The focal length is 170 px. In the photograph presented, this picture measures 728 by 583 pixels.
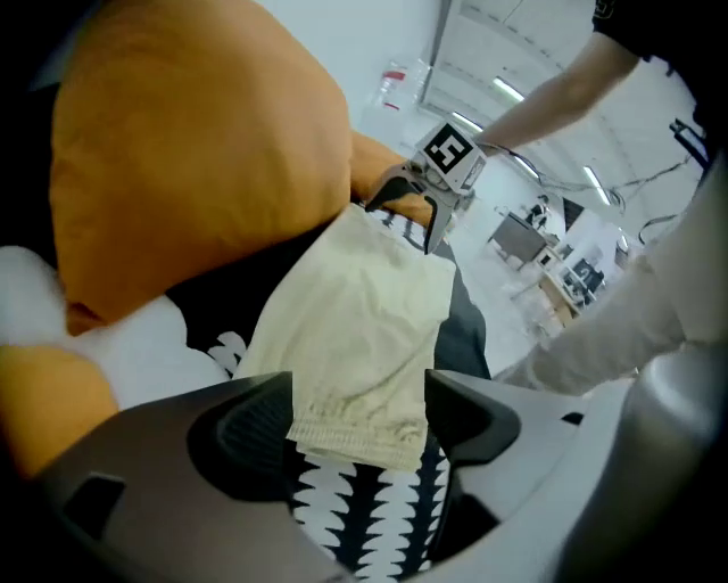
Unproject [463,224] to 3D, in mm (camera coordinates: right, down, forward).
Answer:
(2213, -1441, 3298)

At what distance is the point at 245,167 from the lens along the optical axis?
0.127 metres

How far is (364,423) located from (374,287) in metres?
0.177

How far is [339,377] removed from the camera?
166 mm

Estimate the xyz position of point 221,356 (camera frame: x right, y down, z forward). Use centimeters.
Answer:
(-14.3, 6.7, 14.1)

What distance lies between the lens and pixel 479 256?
2156 millimetres

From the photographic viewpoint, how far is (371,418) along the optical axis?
0.149 metres

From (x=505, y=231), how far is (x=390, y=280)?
12.935ft

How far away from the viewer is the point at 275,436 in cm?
6.4

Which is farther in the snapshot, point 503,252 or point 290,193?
point 503,252

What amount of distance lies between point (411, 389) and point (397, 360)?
0.125 feet

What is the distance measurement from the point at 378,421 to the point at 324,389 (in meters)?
0.063

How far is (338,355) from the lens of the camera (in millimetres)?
181

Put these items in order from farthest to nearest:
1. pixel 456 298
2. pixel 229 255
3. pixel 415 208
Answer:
pixel 415 208
pixel 456 298
pixel 229 255

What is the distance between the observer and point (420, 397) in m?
0.172

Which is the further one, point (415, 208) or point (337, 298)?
point (415, 208)

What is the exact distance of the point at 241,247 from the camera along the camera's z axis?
0.592ft
